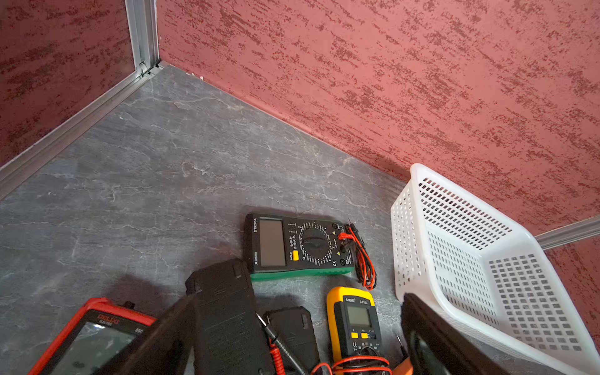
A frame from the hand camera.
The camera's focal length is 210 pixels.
- Which direction, right or left, would a robot push the yellow multimeter at (354,318) to get it to the black face-down multimeter at (224,308)?
- left
- Moving the gripper 0.2 meters ahead, are its fingertips carried past the yellow multimeter at (354,318)?
- yes
